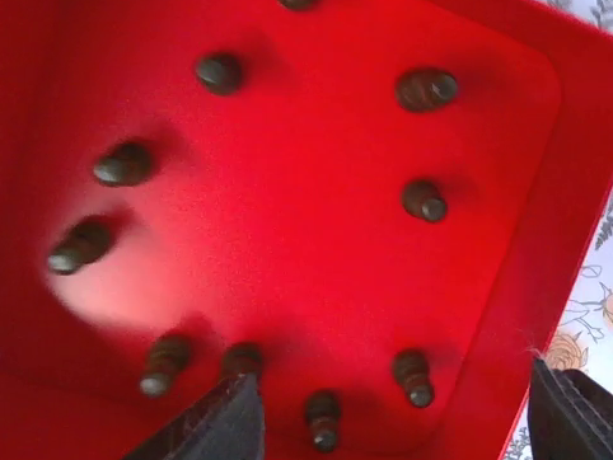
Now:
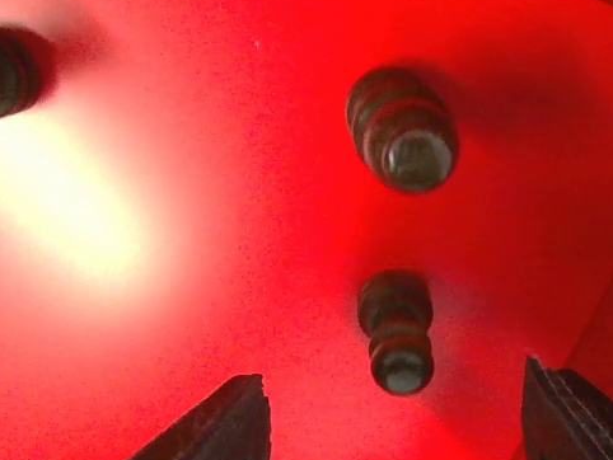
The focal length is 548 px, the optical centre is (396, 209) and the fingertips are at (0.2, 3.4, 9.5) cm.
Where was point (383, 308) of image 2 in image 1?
[417, 186]
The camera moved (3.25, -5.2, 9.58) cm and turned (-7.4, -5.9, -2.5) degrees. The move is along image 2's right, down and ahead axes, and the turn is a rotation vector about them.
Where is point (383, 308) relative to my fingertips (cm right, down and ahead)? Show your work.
Match in image 1: (417, 186)
Lens distortion: small
Without the rotation = (417, 186) rotated by (7.4, 5.9, 2.5) degrees = (477, 116)
Shift in y = 116 − 308 = -192 px
Pixels from centre = 116 − 209 = -93 px
Depth = (focal length × move down − pixels from centre × move ahead) ÷ shift = (548 × (-5.2) − (-93) × 9.58) ÷ (-192) = (-2849.6 − (-890.94)) ÷ (-192) = -1958.66 ÷ (-192) = 10.2 cm
Right of the camera = (x − centre x) × depth ÷ focal length = (383 − 396) × 10.2 ÷ 548 = -0.2 cm
Down from the camera = (y − centre y) × depth ÷ focal length = (308 − 209) × 10.2 ÷ 548 = 1.8 cm
From the fingertips = (right, down, depth) − fingertips = (-0.2, 1.8, 10.2) − (0.2, 3.4, 9.5) = (-0.4, -1.6, 0.7) cm
Between the fingers? maybe
